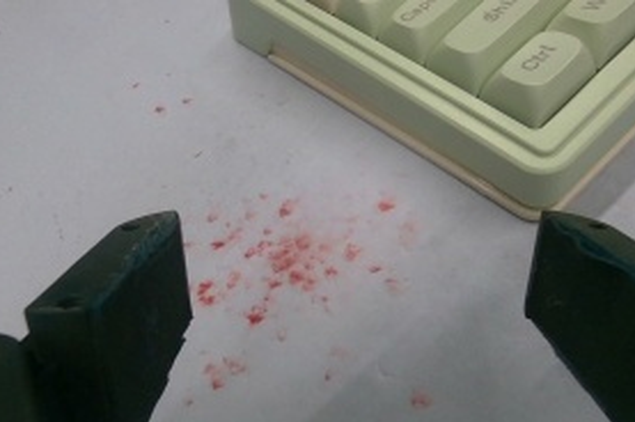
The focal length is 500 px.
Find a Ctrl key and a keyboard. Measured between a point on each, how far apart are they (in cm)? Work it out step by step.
Ctrl key: pixel (549, 67), depth ≈ 11.7 cm
Keyboard: pixel (516, 86), depth ≈ 11.8 cm
Difference across the image ≈ 0.8 cm
Depth difference = 11.8 − 11.7 = 0.1 cm
Distance = √(difference across the image² + depth difference²) = √(0.8² + 0.1²) = 0.8 cm
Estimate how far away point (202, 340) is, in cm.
14.6
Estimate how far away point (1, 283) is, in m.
0.181
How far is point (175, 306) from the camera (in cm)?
10.1
